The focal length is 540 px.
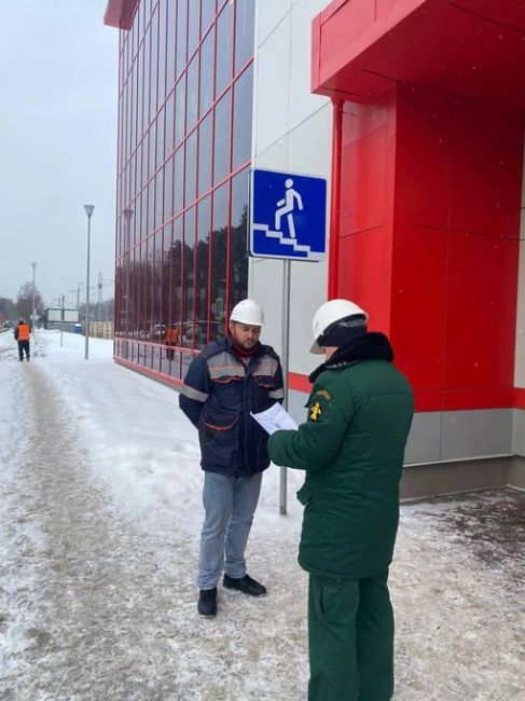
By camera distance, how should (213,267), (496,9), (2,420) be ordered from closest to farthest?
(496,9)
(2,420)
(213,267)

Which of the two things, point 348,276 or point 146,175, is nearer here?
point 348,276

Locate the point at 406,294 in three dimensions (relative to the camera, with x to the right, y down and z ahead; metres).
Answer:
(1.35, -0.52, 5.03)

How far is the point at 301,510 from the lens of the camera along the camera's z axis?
4957 millimetres

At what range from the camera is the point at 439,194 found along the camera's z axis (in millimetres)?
5156

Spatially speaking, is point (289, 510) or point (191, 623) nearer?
point (191, 623)

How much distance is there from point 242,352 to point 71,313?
253ft

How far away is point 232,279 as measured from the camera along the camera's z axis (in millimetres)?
9406

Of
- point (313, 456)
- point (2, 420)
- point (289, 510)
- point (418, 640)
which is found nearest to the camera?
point (313, 456)

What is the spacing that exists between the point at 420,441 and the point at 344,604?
324cm

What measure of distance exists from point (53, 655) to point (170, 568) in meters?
1.09

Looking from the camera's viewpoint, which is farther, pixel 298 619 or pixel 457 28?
pixel 457 28

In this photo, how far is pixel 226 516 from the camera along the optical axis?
3.36 meters

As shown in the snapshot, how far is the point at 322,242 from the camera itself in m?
4.55

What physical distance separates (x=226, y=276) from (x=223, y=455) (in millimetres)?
6778

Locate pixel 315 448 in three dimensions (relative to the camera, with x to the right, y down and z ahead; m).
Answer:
(0.21, 0.38, 2.13)

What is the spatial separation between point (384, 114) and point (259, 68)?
369cm

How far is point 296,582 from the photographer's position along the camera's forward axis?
3.64 metres

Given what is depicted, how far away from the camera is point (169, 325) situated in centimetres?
1371

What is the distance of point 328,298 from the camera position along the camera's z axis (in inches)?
225

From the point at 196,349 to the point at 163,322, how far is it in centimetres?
335

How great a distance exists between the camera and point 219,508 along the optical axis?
3.30m

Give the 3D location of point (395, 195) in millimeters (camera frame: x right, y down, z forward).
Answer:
(1213, -1415, 4934)
